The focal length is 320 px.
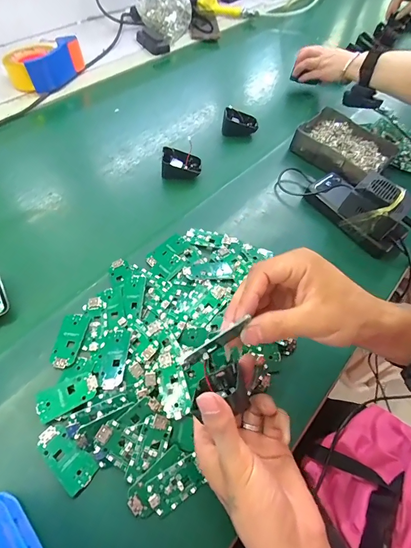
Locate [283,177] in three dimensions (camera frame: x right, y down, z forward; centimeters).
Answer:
(13.9, -17.5, 57.8)

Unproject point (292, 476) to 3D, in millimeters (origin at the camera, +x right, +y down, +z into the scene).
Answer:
(68, 159, 269)

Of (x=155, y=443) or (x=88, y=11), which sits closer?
(x=155, y=443)

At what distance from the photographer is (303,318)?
25.2cm

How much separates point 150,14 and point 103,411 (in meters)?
0.925

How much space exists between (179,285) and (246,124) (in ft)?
1.282

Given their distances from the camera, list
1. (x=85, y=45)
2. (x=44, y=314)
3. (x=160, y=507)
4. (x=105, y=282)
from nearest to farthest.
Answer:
(x=160, y=507) → (x=105, y=282) → (x=44, y=314) → (x=85, y=45)

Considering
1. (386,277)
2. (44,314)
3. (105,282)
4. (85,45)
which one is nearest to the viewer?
(105,282)

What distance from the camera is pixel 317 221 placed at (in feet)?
1.763

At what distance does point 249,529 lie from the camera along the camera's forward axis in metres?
0.224

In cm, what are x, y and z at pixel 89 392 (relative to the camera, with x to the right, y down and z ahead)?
(-12.1, 12.3, 33.8)

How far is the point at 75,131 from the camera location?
72.0 centimetres

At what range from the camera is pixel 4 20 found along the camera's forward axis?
90.1 cm

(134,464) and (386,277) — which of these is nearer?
(134,464)

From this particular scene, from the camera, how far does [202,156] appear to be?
0.598 meters

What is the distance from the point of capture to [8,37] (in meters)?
0.928

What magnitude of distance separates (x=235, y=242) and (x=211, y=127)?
0.299 meters

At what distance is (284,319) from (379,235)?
12.38 inches

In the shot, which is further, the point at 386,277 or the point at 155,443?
the point at 386,277

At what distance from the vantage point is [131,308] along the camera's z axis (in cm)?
39.4

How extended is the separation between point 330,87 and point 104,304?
2.249ft

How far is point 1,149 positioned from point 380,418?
0.821m

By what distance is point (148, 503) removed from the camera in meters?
0.309
